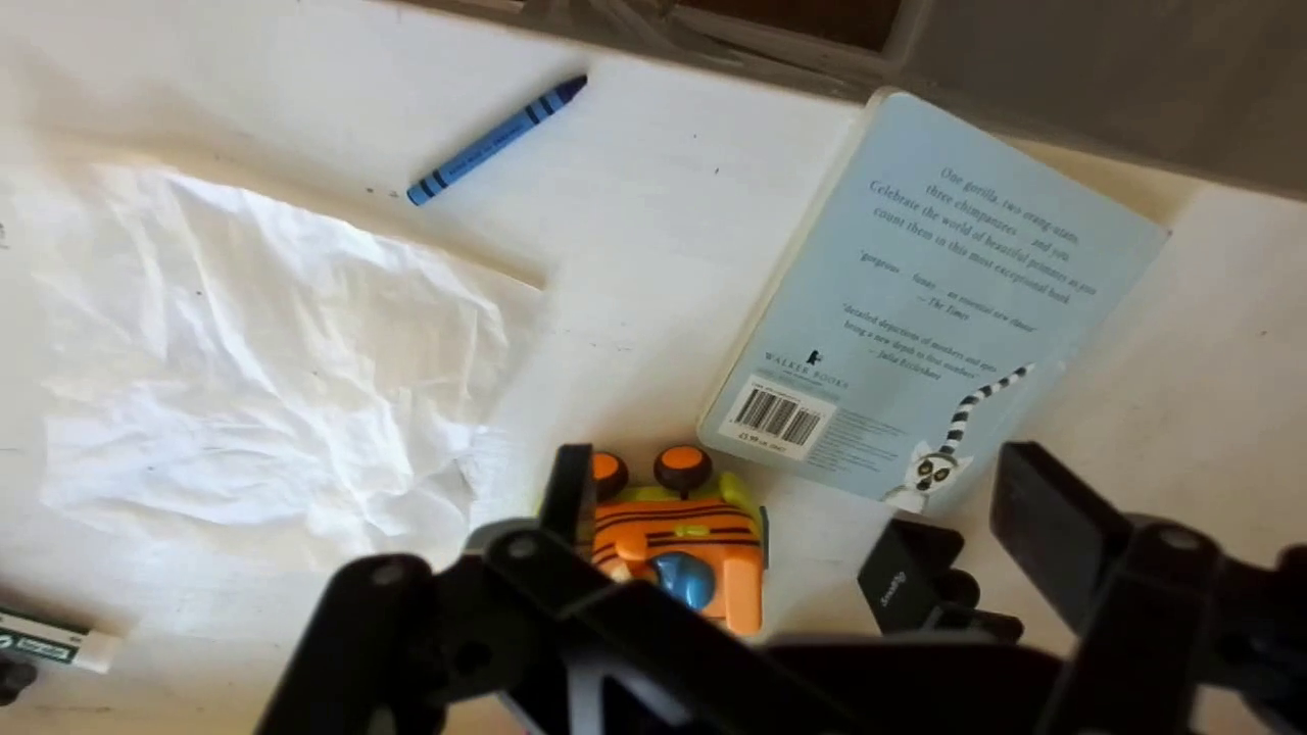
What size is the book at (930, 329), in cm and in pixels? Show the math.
Physical size ≈ 19.2 cm
Opposite edges: (845, 489), (1024, 154)
Size in the image = √((1024 - 845)² + (489 - 154)²) = 380 px
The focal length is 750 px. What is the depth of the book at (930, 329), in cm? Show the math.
Depth = focal length × physical size / size in the image = 750 × 19.2 / 380 = 37.9 cm
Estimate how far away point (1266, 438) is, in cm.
43.9
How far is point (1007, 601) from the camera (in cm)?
48.7
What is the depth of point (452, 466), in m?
0.376
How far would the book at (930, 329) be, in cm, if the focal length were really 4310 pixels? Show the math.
Depth = focal length × physical size / size in the image = 4310 × 19.2 / 380 = 217.8 cm
